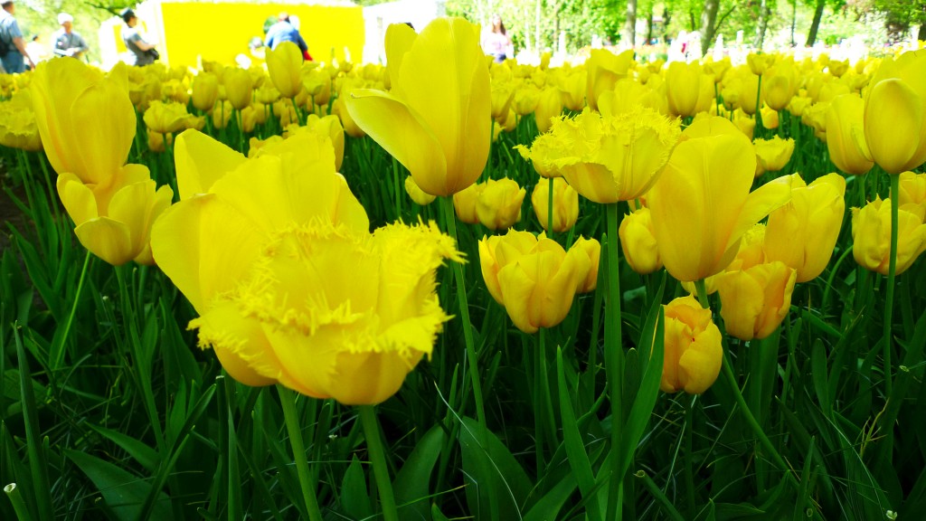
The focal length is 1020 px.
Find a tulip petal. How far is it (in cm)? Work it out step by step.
Location: (451, 98)
Edge pixels: (439, 20), (464, 186)
Span in the image = √((464 - 439)² + (186 - 20)²) = 168 px
Actual span ≈ 8.3 cm
Depth = focal length × actual span / span in the image = 1020 × 8.3 / 168 = 50.4 cm
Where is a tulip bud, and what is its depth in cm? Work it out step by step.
Location: (532, 277)
Edge pixels: (478, 245), (571, 301)
Span in the image = √((571 - 478)² + (301 - 245)²) = 109 px
Actual span ≈ 6.0 cm
Depth = focal length × actual span / span in the image = 1020 × 6.0 / 109 = 56.1 cm
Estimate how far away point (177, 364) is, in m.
0.752
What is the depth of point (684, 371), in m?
0.531
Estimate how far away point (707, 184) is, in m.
0.492
